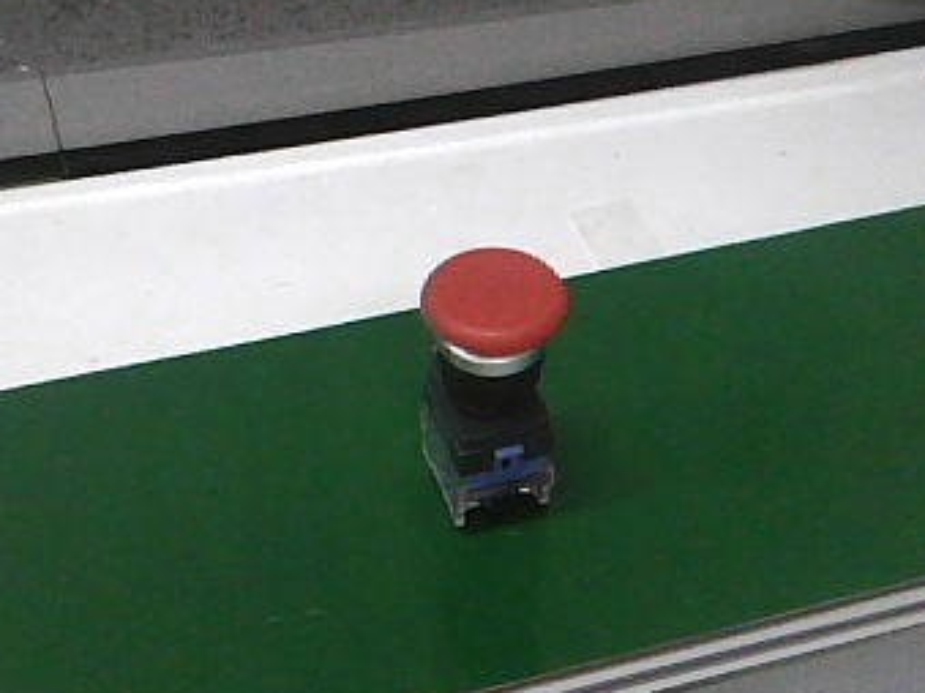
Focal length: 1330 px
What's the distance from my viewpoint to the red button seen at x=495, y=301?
It's about 33 cm away.
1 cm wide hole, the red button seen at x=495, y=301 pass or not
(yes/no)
No.
